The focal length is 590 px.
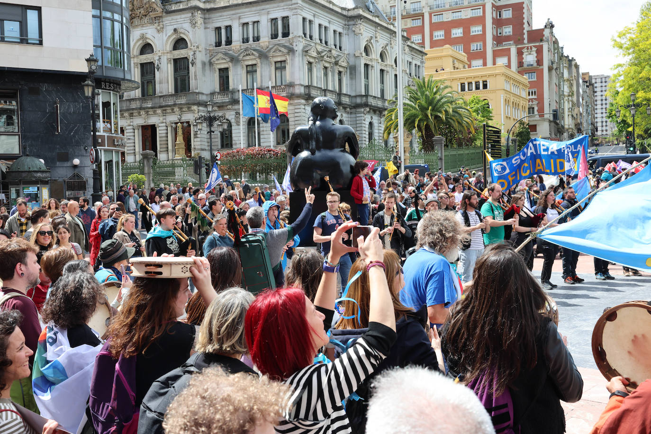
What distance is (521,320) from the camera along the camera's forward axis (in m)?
2.82

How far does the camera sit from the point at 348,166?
10992 millimetres

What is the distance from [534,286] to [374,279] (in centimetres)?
91

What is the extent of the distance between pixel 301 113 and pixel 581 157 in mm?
41426

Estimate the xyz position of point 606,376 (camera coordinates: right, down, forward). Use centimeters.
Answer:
(133, 76, 281)

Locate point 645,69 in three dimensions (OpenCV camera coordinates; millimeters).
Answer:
(20902, -9622, 38719)

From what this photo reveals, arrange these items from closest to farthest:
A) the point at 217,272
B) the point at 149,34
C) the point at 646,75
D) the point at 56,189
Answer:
the point at 217,272 < the point at 56,189 < the point at 646,75 < the point at 149,34

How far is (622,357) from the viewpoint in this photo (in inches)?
110

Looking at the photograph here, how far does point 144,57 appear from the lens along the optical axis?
59125mm

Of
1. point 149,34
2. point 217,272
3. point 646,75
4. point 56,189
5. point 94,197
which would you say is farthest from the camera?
point 149,34

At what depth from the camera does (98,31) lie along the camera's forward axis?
31578 mm

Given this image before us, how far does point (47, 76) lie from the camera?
27.5 meters

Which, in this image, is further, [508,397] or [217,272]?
[217,272]

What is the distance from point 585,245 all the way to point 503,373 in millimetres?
1675

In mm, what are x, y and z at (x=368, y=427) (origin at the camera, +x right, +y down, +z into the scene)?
(107, 525, 1476)

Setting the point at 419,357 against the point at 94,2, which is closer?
the point at 419,357

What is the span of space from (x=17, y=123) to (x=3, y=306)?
2665cm

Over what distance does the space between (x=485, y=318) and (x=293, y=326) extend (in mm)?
999

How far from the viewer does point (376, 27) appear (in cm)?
6172

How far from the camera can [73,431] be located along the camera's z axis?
3457 millimetres

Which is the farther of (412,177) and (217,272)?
(412,177)

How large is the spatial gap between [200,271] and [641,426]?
2.24 meters

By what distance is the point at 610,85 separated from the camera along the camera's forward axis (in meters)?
43.0
